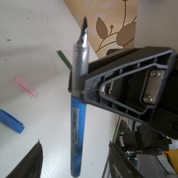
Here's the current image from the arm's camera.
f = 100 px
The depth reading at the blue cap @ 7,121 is 179 millimetres.
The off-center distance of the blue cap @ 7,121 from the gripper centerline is 120 millimetres left.
